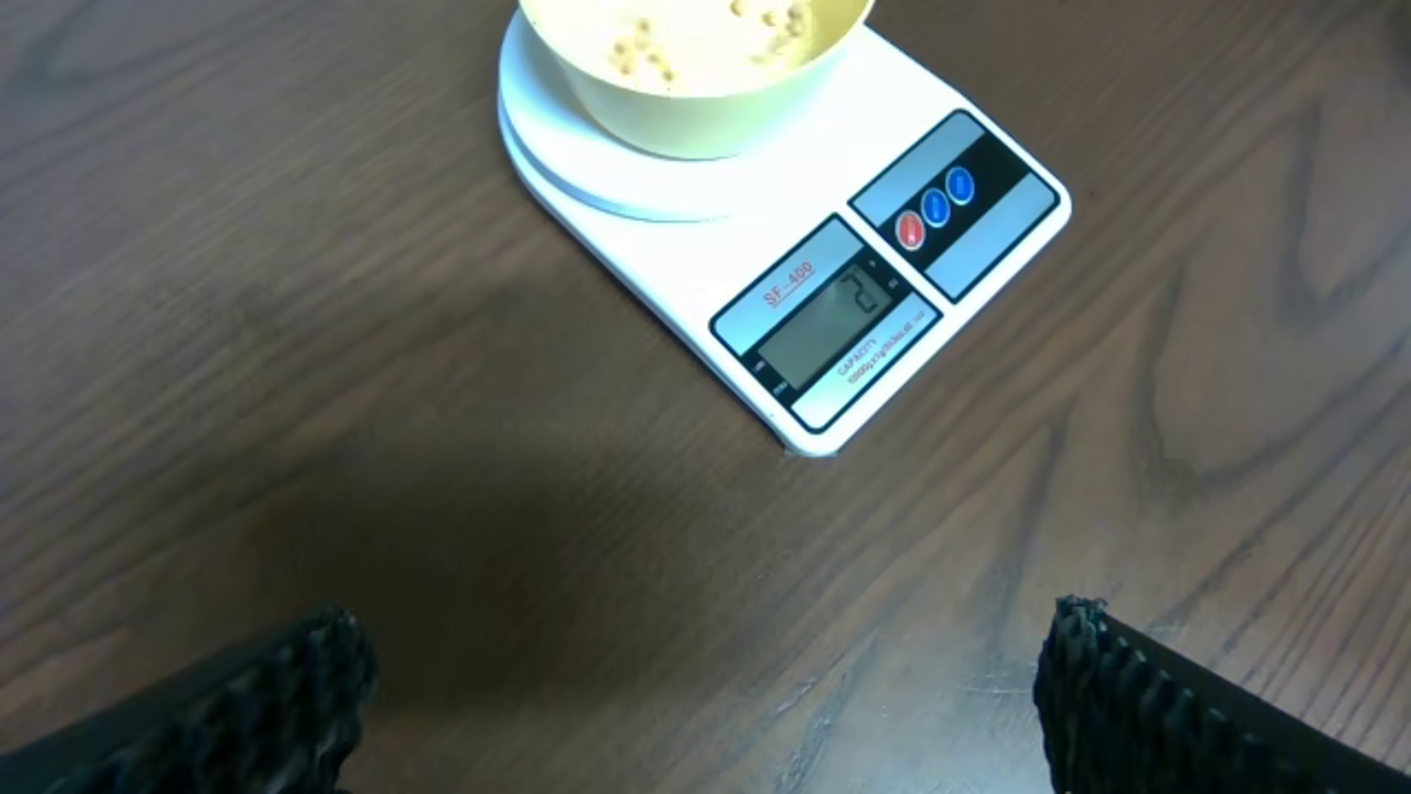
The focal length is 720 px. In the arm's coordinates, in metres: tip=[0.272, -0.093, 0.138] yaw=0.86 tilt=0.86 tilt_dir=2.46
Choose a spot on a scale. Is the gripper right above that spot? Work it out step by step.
Scale: pixel (816, 252)
Where the gripper would land: (720, 680)
Gap right in the picture ≈ 0.034 m
Gap up in the picture ≈ 0.146 m
Picture right, in the arm's axes = (cos(yaw), sin(yaw)) = (cos(0.86), sin(0.86)) = (0.652, 0.758)
Picture up, in the arm's axes = (-sin(yaw), cos(yaw)) = (-0.758, 0.652)
Move = gap right × picture right + gap up × picture up = 0.034 × (0.652, 0.758) + 0.146 × (-0.758, 0.652) = (-0.088, 0.121) m
Goal = tip + move = (0.272, -0.093) + (-0.088, 0.121) = (0.184, 0.028) m
Length of the move = √((-0.088)² + 0.121²) = 0.150 m
Lined up (within 0.02 m)? 0.150 ≥ 0.02, so no
